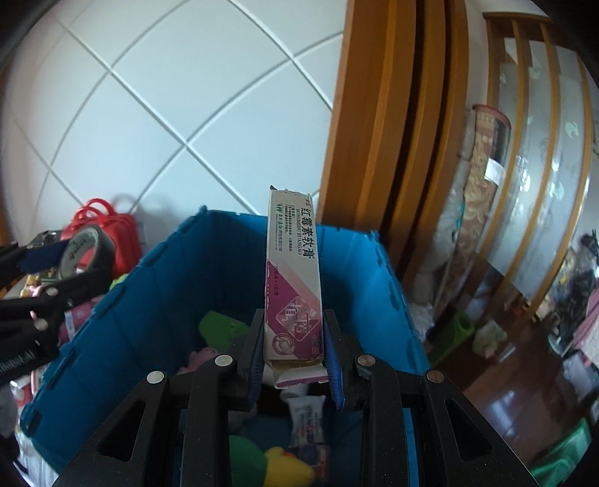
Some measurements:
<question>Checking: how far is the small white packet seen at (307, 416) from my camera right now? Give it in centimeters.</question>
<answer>about 35.3 cm</answer>
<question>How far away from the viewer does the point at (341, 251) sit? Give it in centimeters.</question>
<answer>about 51.6 cm</answer>
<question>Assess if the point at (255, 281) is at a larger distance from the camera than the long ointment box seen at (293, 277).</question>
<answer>yes</answer>
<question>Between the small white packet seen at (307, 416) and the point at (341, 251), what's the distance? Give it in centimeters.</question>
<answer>about 35.6 cm</answer>
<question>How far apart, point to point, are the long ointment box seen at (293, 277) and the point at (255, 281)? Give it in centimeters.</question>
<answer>about 46.2 cm</answer>
